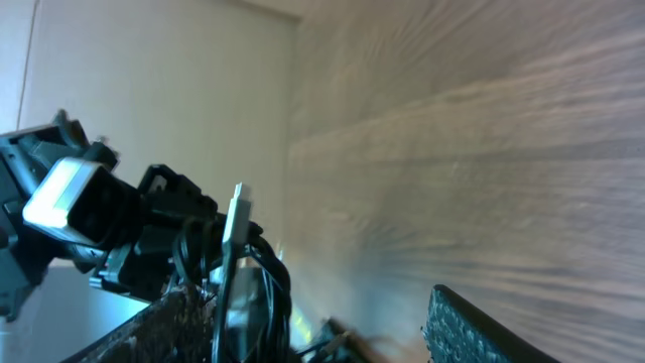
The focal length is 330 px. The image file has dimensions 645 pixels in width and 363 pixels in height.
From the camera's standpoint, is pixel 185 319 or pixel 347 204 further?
pixel 347 204

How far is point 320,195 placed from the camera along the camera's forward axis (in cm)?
71.5

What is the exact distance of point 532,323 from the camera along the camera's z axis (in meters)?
0.257

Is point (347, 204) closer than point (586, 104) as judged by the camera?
No

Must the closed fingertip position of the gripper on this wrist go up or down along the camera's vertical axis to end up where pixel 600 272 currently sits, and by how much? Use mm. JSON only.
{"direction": "down", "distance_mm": 27}

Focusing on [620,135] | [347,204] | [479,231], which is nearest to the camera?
[620,135]

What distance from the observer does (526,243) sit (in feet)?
0.875

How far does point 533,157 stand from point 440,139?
0.114 metres

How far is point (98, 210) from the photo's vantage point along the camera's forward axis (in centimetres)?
20.2

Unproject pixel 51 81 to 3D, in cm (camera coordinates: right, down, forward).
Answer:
(-67.4, -24.8, 81.4)

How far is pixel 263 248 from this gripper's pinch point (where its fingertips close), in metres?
0.150

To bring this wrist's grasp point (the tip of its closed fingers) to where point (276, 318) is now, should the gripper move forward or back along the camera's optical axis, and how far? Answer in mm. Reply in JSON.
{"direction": "forward", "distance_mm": 145}

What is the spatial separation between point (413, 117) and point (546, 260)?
0.755 ft

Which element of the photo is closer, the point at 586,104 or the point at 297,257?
the point at 586,104

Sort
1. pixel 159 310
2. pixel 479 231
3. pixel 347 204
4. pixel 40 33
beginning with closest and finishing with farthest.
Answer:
pixel 159 310
pixel 479 231
pixel 347 204
pixel 40 33

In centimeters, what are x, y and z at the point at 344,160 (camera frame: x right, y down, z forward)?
(4.5, -3.6, 61.3)

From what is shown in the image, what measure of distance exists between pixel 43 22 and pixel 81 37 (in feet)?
0.266

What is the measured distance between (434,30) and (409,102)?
8.9 cm

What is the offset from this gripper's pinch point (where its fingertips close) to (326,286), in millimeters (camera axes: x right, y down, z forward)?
(12, 177, 554)

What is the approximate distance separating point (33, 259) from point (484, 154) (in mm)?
406

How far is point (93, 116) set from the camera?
84.4 cm

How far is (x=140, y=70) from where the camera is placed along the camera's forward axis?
0.886 metres

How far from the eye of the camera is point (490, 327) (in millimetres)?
68

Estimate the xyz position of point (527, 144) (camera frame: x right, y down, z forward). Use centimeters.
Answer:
(17.3, -2.9, 27.2)

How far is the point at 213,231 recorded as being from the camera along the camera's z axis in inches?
8.90

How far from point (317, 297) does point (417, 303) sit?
337 millimetres

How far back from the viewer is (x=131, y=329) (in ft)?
0.209
